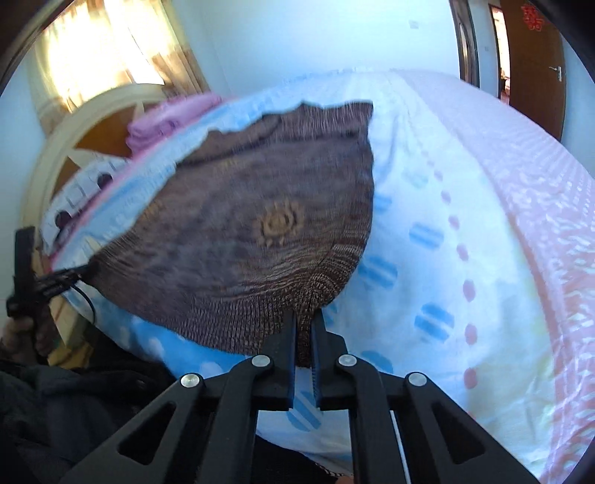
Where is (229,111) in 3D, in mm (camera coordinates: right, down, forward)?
(-294, -602, 778)

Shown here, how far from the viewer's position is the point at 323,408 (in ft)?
0.209

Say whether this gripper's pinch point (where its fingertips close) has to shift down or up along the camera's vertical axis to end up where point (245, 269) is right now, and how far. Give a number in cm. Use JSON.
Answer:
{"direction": "up", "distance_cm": 2.5}

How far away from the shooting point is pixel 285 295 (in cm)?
16.7

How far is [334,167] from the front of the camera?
0.252 metres

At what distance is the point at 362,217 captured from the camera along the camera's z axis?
0.190 m

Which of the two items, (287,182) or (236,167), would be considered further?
(236,167)

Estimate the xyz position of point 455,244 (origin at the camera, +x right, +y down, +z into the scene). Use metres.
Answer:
(0.129, -0.010, 0.158)

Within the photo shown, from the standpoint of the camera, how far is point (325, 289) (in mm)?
148

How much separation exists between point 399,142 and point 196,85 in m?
2.024

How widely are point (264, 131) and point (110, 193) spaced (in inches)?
25.69

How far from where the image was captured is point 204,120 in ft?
2.727

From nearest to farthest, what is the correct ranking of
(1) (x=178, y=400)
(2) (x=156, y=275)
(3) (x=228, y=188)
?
1. (1) (x=178, y=400)
2. (2) (x=156, y=275)
3. (3) (x=228, y=188)

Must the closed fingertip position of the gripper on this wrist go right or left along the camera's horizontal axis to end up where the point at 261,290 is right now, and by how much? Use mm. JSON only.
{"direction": "left", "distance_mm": 32}

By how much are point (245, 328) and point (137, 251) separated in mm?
225

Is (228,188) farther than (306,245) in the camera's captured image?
Yes

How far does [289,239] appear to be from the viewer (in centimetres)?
20.1

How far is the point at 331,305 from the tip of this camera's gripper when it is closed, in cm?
4.3

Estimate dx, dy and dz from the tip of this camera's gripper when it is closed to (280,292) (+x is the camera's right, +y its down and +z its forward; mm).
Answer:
(-16, -10, 41)

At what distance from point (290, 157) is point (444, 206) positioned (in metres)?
0.212

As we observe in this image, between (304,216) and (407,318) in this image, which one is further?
(304,216)

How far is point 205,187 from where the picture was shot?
325 mm

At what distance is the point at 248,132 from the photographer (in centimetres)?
45.1

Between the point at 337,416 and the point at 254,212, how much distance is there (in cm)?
20.5

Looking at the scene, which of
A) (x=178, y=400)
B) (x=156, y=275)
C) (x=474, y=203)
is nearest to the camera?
(x=178, y=400)

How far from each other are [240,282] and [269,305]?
0.127 ft

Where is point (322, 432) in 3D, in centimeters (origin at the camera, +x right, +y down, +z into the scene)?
(1.5, 11.7, 11.8)
